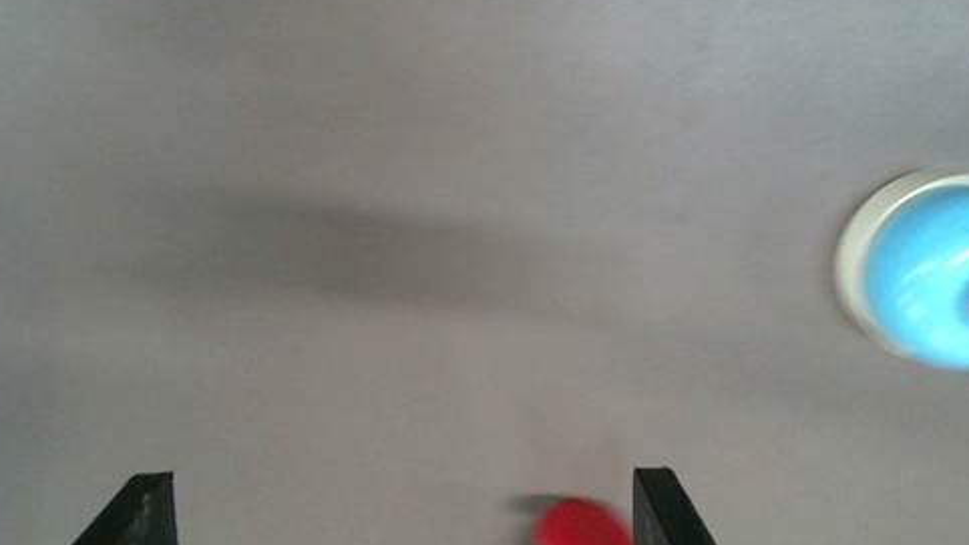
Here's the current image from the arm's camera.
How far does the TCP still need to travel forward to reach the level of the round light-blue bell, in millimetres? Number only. 65
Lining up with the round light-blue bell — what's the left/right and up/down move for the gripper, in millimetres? right: 159, up: 31
